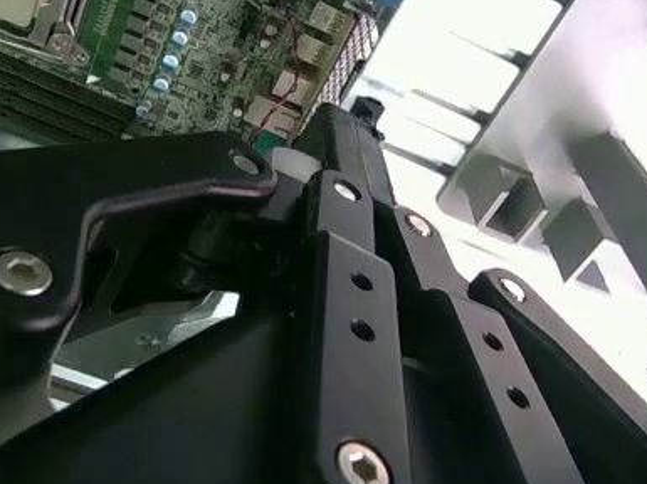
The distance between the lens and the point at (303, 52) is 33 cm.
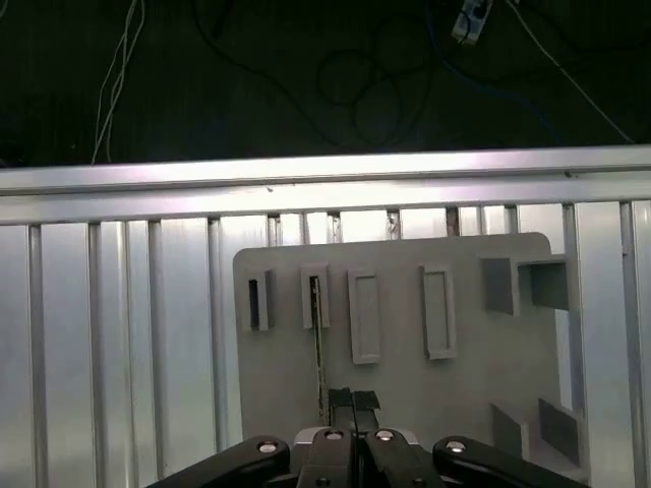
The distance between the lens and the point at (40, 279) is 27 cm.
